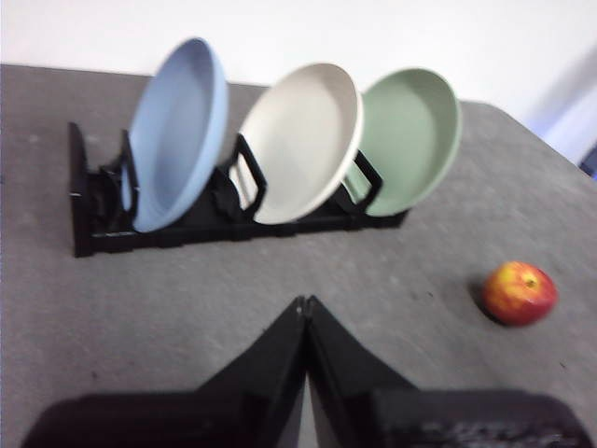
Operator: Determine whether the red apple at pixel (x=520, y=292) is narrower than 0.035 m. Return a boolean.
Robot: false
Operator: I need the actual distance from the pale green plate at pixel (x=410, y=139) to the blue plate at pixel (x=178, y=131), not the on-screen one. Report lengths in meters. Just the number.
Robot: 0.30
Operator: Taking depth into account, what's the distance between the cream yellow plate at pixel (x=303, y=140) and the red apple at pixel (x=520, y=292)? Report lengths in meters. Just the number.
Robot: 0.30
